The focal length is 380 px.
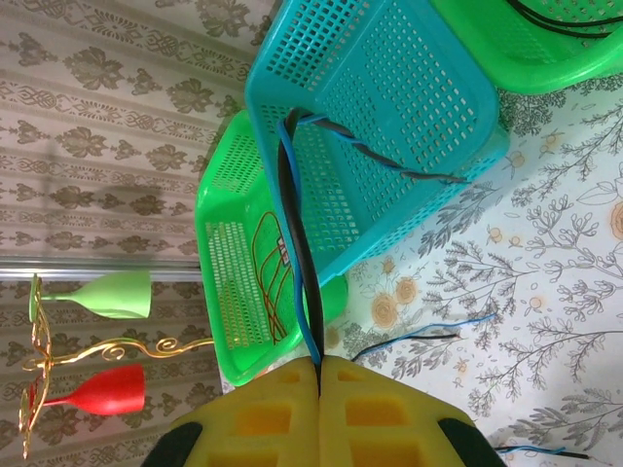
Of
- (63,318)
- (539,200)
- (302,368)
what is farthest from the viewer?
(63,318)

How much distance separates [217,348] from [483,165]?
0.462 m

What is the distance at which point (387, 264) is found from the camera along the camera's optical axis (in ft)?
1.478

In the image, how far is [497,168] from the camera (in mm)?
349

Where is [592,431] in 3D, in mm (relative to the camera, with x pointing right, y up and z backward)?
(205, -146, -277)

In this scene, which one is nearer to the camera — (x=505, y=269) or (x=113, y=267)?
(x=505, y=269)

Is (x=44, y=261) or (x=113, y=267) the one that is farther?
(x=113, y=267)

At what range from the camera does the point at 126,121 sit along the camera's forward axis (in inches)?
23.88

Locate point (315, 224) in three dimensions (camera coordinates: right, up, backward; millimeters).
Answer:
(2, 11, -457)

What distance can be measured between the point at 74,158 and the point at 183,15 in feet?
1.029

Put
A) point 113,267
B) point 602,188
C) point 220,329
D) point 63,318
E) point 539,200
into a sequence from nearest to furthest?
point 602,188 < point 539,200 < point 220,329 < point 63,318 < point 113,267

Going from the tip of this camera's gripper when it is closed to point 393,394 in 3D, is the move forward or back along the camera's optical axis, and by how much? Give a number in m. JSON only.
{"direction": "back", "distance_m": 0.021}

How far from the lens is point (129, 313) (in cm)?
63.4

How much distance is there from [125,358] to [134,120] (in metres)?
0.509

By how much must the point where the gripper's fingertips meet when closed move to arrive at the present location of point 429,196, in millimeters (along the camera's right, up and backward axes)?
(85, 64, -192)

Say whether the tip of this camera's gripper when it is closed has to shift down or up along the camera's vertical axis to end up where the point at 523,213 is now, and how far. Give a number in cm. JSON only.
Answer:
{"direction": "up", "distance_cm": 5.3}

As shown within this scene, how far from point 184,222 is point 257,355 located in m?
0.405

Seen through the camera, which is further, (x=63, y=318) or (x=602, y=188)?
(x=63, y=318)

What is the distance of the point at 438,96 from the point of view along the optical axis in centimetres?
40.6

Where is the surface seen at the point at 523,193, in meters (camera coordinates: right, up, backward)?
(0.182, 0.035, -0.329)

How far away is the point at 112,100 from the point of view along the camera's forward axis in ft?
1.875

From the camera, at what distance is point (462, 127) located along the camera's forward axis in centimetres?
37.8

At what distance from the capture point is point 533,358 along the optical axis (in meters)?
0.312

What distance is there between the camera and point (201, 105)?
62.4 centimetres

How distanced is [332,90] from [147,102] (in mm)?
290

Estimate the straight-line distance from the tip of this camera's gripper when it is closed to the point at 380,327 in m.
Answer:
0.377

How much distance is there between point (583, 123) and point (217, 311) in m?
0.537
